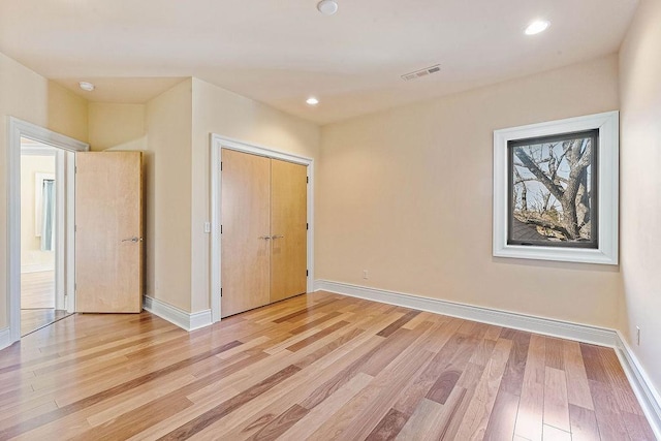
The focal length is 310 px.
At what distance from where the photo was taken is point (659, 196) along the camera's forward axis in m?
1.81

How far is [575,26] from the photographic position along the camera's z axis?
239 centimetres

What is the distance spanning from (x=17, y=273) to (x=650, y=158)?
5.23 meters

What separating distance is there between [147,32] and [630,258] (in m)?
4.27

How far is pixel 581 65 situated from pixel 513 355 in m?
2.79

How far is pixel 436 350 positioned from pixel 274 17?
3059 millimetres

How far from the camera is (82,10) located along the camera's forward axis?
2.19m

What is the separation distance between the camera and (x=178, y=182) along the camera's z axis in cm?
347

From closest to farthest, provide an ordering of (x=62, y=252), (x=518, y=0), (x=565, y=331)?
(x=518, y=0) → (x=565, y=331) → (x=62, y=252)

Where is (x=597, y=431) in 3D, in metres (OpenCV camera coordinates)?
(1.51, 1.19, 1.74)

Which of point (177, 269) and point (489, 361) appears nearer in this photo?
point (489, 361)

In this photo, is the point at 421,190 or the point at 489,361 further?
the point at 421,190

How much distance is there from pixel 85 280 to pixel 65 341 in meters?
1.10

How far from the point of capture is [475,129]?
139 inches

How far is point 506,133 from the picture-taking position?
3322 millimetres

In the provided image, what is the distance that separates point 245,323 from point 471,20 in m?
3.53

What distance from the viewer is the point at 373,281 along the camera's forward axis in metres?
4.42

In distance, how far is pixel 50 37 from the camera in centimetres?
252

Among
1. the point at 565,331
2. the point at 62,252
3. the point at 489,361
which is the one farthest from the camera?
the point at 62,252

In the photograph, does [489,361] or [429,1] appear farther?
[489,361]

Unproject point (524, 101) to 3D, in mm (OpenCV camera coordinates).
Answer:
(2051, -1258, 3246)

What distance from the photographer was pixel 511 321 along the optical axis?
331 centimetres

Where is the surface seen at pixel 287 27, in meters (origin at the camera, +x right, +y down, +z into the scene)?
(-0.34, -1.51, 2.40)
